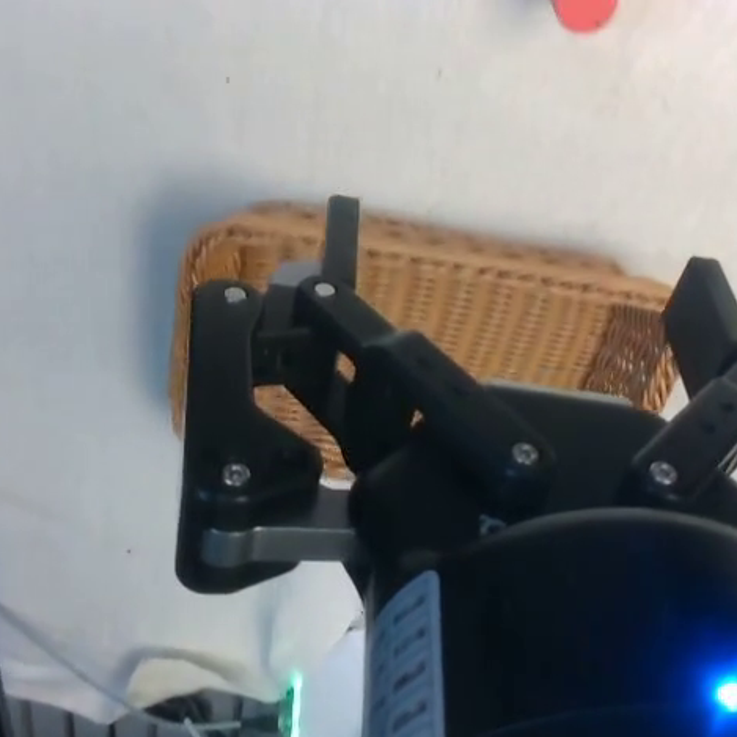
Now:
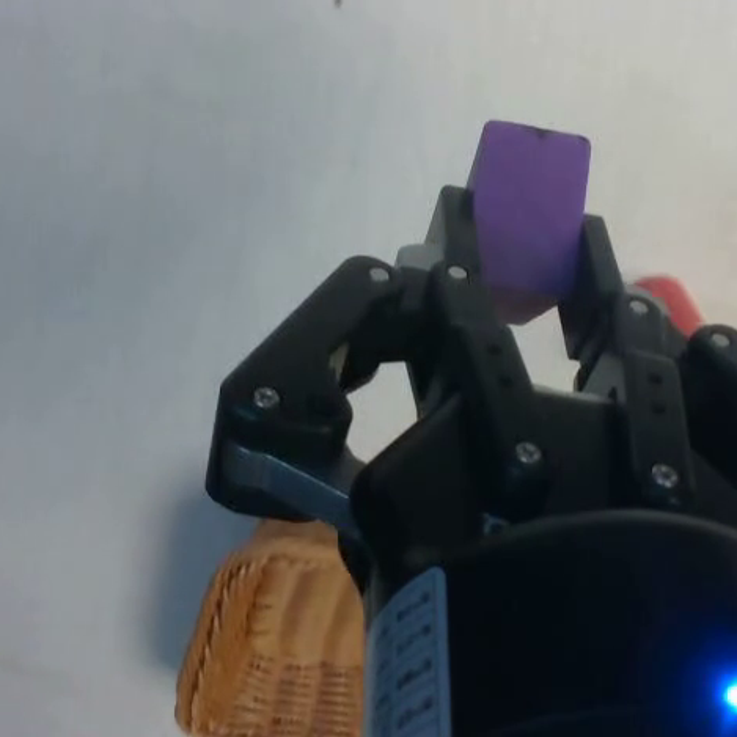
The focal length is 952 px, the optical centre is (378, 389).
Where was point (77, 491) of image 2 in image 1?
[68, 214]
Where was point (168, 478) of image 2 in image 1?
[146, 197]
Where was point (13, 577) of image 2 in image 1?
[25, 312]
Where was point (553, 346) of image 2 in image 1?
[476, 27]
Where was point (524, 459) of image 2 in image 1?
moved
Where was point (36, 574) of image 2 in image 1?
[45, 308]
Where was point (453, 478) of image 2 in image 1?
moved
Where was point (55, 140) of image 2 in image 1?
out of view
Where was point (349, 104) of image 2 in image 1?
out of view
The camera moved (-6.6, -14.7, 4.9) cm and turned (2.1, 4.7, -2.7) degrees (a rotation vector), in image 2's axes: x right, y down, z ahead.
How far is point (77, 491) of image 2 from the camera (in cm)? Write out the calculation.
In image 1: (68, 214)
Lens distortion: small
With the camera's turn undone = (68, 214) rotated by (-2.1, -4.7, 2.7) degrees = (-10, 229)
Disparity in y = 229 - 491 = -262 px
Pixels from centre = 229 - 389 = -160 px
Depth = (focal length · move down - pixels from centre · move ahead) / disparity = (952 · (-14.7) - (-160) · 4.9) / (-262) = (-13994.4 - (-784)) / (-262) = -13210.4 / (-262) = 50.4 cm
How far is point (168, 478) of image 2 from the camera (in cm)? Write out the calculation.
In image 1: (146, 197)
Lens distortion: small
With the camera's turn undone = (146, 197) rotated by (-2.1, -4.7, 2.7) degrees = (72, 216)
Disparity in y = 216 - 478 = -262 px
Pixels from centre = 216 - 389 = -173 px
Depth = (focal length · move down - pixels from centre · move ahead) / disparity = (952 · (-14.7) - (-173) · 4.9) / (-262) = (-13994.4 - (-847.7)) / (-262) = -13146.7 / (-262) = 50.2 cm
